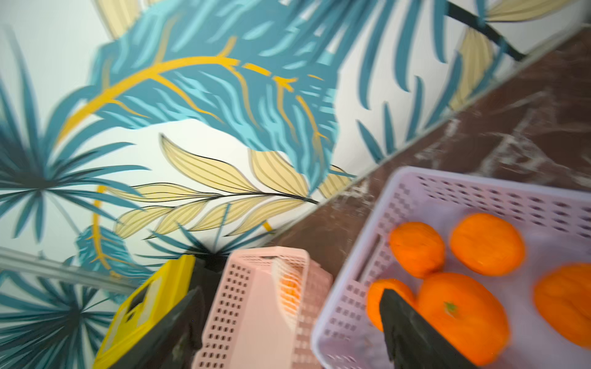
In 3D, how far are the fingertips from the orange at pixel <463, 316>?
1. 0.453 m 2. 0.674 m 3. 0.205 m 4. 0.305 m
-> 3. 0.205 m
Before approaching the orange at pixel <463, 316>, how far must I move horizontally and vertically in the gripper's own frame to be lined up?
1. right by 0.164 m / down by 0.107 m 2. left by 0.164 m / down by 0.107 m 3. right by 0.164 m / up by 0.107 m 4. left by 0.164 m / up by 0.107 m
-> 1. right by 0.164 m / down by 0.107 m
